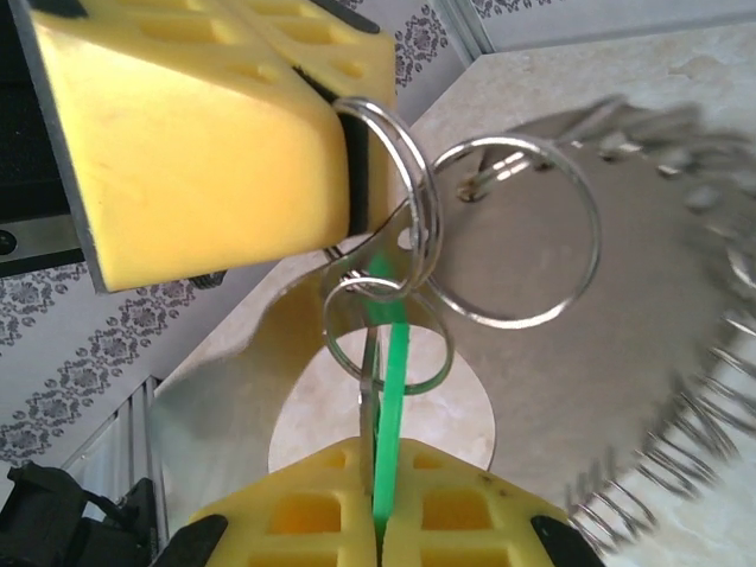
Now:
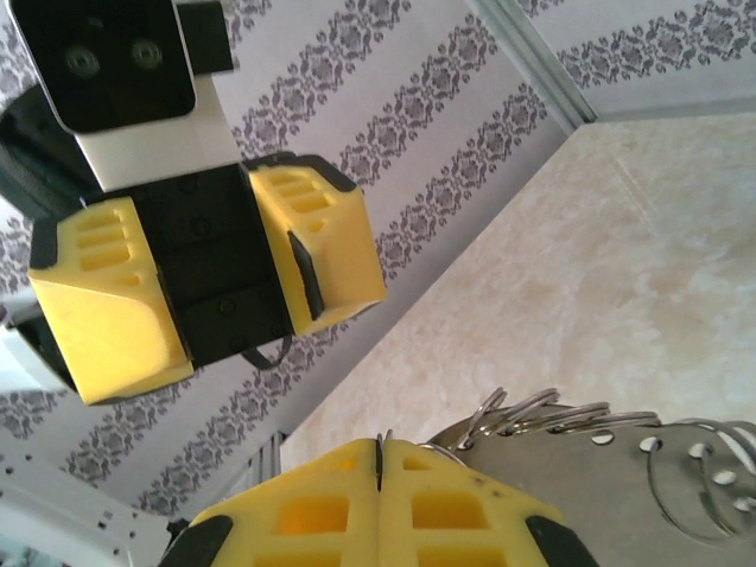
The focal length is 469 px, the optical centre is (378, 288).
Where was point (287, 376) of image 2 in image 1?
[162, 312]
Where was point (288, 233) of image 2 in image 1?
moved
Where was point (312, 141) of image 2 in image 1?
hidden
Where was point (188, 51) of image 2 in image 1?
moved
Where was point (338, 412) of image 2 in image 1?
[225, 345]
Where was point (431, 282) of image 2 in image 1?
hidden
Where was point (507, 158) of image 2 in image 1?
[407, 84]
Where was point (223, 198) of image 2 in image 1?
moved
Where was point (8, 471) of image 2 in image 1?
out of view
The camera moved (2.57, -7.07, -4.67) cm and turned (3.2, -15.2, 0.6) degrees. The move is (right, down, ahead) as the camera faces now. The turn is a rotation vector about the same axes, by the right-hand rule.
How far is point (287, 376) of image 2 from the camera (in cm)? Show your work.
In image 1: (162, 312)
Lens distortion: small
With the camera's turn undone = (162, 312) rotated by (-3.2, 15.2, -0.6) degrees = (299, 337)
Shift in y = 337 - 376 = -39 px
Pixels from centre = 337 - 288 = 49 px
Depth = (focal length * move down - pixels from centre * move ahead) / shift = (469 * (-7.07) - 49 * (-4.67)) / (-39) = (-3315.83 - (-228.83)) / (-39) = -3087 / (-39) = 79.2 cm
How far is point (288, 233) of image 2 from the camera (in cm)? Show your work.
In image 1: it moved, so can't triangulate
Depth ≈ 12.2 cm
